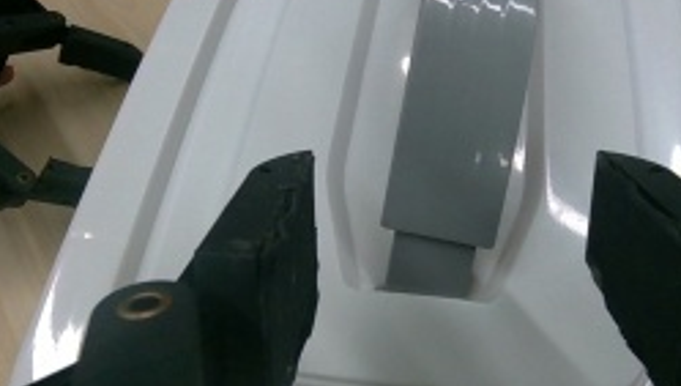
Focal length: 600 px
Q1. Work out how far pixel (135,223) is from the camera's viewpoint.
A1. 6.2 in

Q2. Which is at less depth: pixel (12,362) or pixel (138,184)?
A2. Pixel (138,184)

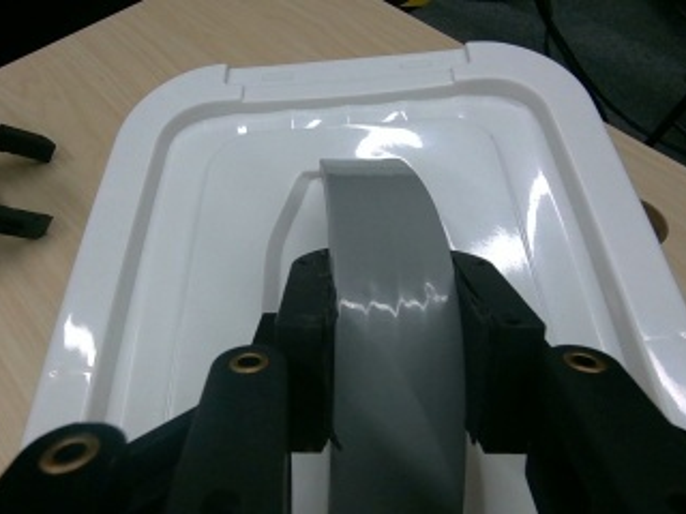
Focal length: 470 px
Q3. Work out how far the handle @ (391,311) is from the camera's viewpoint.
A3. 3.3 in

Q4. Which is at less depth: pixel (429,382) or pixel (97,183)?
A4. Pixel (429,382)

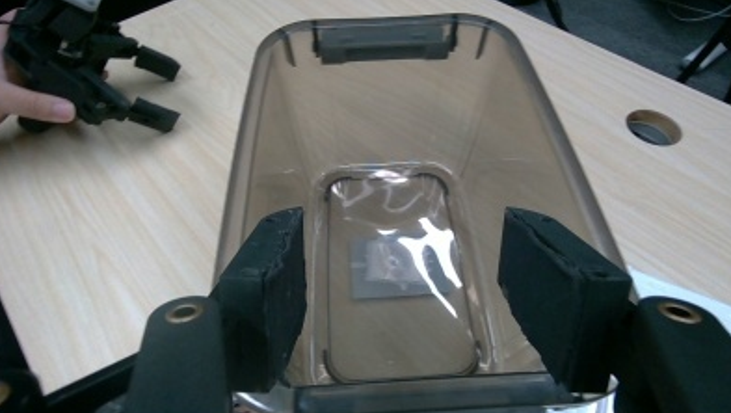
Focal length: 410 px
Q5. Work out how far pixel (346,93) is from the camera's viewpoint.
A5. 12.1 in

Q6. Which is at less depth: pixel (681,80) or pixel (25,62)?
A6. Pixel (25,62)

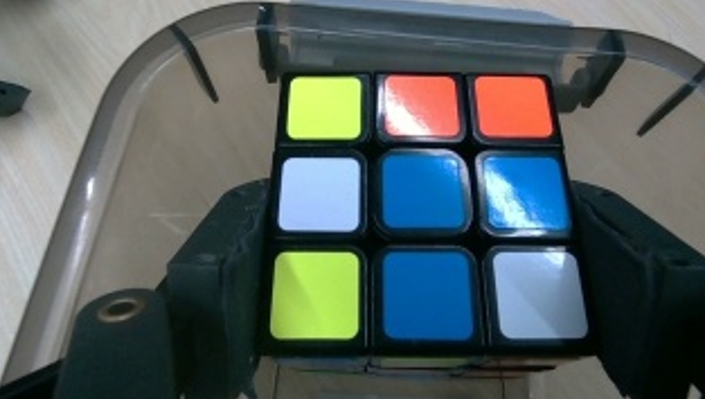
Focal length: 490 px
Q7. Work out how far the puzzle cube @ (422,206) is from the camera's viewpoint.
A7. 3.5 in

Q8. Which is at less depth: pixel (125,269) or pixel (530,100)?
A8. Pixel (530,100)

